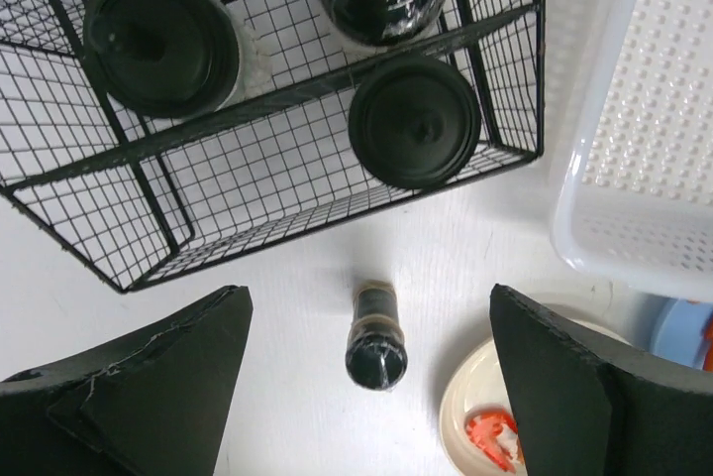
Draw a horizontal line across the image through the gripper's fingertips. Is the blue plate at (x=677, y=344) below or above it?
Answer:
In the image, the blue plate at (x=677, y=344) is below the gripper's fingertips.
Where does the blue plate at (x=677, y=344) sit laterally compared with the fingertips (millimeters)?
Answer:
Around 284 millimeters to the right.
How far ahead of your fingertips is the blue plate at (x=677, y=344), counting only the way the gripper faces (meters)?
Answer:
0.100 meters more.
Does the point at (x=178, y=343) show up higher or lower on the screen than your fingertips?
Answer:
The point at (x=178, y=343) is lower in the picture.
